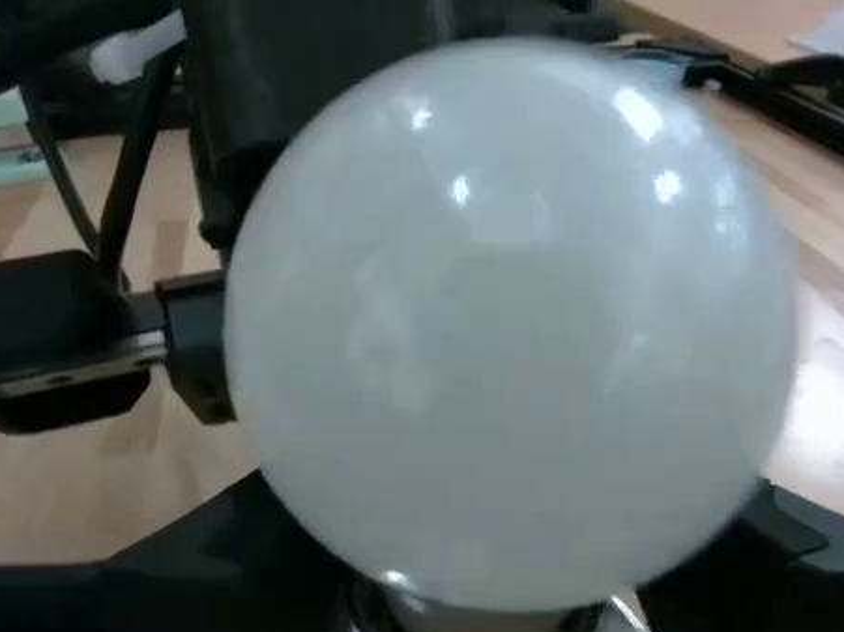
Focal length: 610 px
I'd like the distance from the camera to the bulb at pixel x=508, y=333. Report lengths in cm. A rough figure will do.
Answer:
6
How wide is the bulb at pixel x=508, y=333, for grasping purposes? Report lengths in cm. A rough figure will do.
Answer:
6
